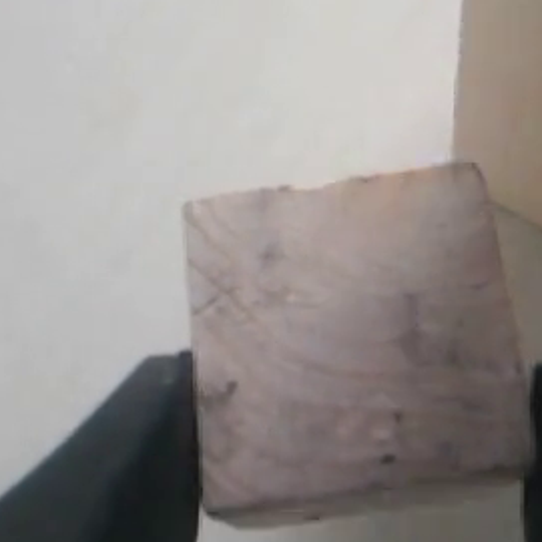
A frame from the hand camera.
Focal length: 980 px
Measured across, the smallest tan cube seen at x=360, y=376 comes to 3.7 cm.
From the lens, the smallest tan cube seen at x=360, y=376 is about 11.0 cm away.
